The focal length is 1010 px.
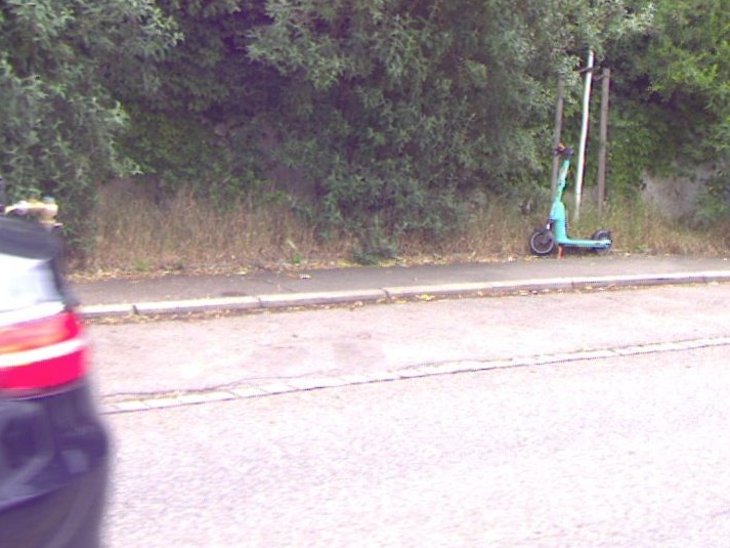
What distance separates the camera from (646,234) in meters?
12.9

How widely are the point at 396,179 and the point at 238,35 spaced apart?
2.20 metres

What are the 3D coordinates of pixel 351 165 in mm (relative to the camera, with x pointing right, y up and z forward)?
(-155, 1140, 11061)

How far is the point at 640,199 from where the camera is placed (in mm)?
12813

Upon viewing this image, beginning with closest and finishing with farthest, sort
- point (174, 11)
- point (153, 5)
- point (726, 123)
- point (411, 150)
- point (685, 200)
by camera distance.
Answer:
1. point (153, 5)
2. point (174, 11)
3. point (411, 150)
4. point (726, 123)
5. point (685, 200)

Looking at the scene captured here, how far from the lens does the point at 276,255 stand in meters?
9.91

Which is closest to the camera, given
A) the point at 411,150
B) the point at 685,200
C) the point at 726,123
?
the point at 411,150

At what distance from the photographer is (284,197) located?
1018cm

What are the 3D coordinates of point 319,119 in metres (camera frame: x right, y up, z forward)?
(-0.47, 1.50, 10.19)

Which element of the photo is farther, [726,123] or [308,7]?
[726,123]

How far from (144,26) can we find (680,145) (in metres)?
8.35

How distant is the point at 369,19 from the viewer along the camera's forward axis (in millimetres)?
9618

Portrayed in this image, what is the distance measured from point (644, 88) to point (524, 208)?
147 inches

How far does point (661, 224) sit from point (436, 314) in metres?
5.99

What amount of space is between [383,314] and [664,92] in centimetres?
810

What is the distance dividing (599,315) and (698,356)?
1250 mm

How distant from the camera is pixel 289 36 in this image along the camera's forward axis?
10.1m

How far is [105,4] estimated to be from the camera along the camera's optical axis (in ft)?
25.5

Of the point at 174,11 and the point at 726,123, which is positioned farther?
the point at 726,123

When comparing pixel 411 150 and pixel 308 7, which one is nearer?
pixel 308 7

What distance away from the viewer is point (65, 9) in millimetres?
7800

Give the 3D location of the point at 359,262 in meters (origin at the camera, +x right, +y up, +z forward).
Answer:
(-0.07, 0.11, 9.85)

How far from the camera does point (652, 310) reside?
8.76 meters
